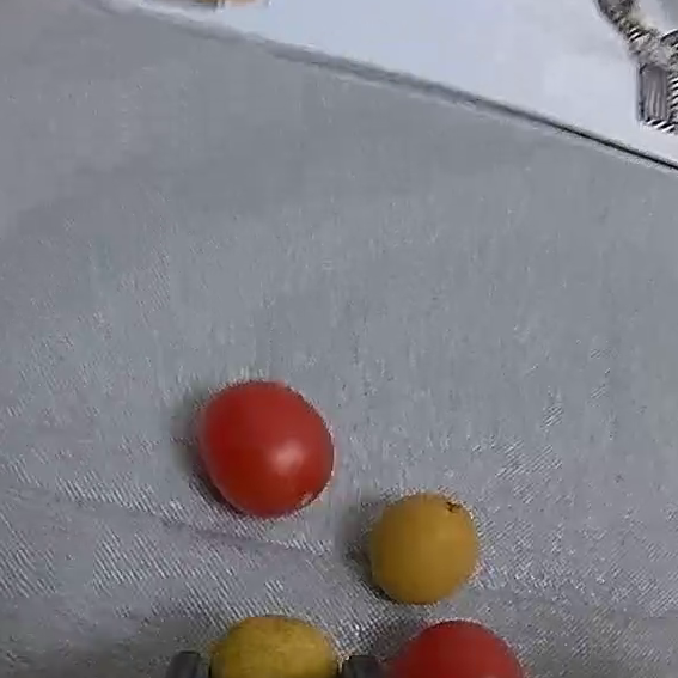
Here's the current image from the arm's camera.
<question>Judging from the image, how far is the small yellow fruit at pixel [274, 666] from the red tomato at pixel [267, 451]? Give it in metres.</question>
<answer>A straight line from the small yellow fruit at pixel [274, 666] to the red tomato at pixel [267, 451] would be 0.075m long.</answer>
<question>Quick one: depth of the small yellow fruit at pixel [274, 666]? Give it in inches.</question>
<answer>In this image, the depth of the small yellow fruit at pixel [274, 666] is roughly 5.6in.</answer>
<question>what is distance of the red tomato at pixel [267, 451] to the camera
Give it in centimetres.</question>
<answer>From the viewpoint of this photo, the red tomato at pixel [267, 451] is 20.9cm away.</answer>
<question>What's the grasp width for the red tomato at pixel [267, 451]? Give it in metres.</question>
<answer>The red tomato at pixel [267, 451] is roughly 0.031m across.</answer>
